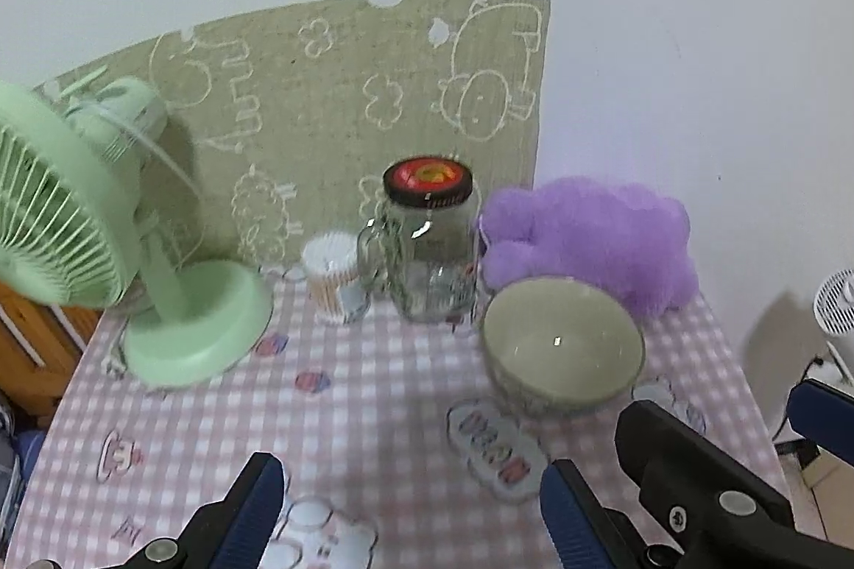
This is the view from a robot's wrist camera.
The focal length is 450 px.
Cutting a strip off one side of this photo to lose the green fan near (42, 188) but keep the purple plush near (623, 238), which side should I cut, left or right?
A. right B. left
B
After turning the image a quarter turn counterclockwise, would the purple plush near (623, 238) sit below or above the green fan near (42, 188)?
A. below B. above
B
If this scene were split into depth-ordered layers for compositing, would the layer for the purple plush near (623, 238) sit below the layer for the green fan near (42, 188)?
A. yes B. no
A
